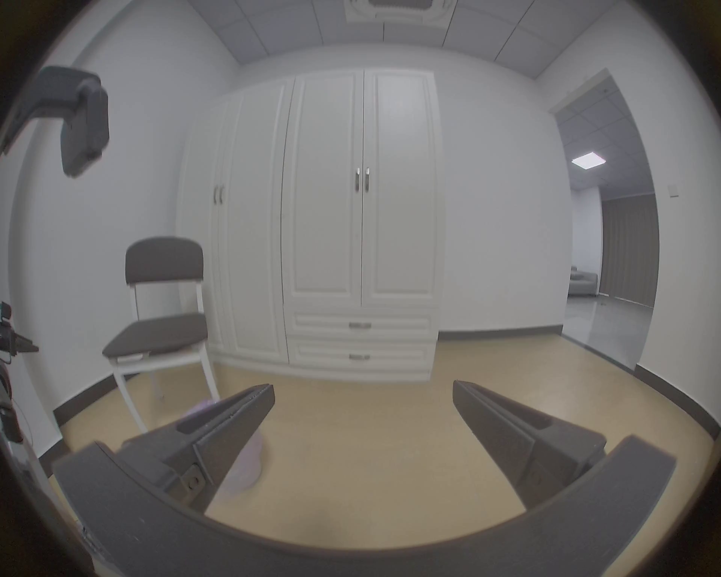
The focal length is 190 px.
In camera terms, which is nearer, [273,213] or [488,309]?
[273,213]

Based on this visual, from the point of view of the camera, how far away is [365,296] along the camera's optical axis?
93.8 cm

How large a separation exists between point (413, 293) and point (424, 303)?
7.5cm

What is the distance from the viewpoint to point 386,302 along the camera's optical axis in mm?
933

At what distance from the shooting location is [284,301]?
960mm

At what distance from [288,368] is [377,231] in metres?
0.898

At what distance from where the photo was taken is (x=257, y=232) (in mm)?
907

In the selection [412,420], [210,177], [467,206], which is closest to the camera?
[412,420]

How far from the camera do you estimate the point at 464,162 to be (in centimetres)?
127.4

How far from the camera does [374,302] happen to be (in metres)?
0.936

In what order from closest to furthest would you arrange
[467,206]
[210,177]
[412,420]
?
[412,420] < [210,177] < [467,206]

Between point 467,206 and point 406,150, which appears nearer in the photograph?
point 406,150

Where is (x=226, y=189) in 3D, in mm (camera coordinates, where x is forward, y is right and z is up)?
(870, -736, 545)

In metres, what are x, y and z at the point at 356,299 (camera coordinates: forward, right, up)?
(0.939, -0.019, -0.048)

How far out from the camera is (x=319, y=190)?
86.0cm

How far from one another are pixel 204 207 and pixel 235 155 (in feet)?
1.135

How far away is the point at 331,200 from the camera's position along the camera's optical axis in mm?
866

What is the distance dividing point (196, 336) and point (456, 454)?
3.281 feet

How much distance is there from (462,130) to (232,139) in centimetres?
170.1

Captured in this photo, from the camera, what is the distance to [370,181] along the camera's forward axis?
841 mm

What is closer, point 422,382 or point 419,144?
point 419,144

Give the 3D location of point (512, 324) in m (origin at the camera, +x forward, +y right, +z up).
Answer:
(1.477, 1.371, -0.317)

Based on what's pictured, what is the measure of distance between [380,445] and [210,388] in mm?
668
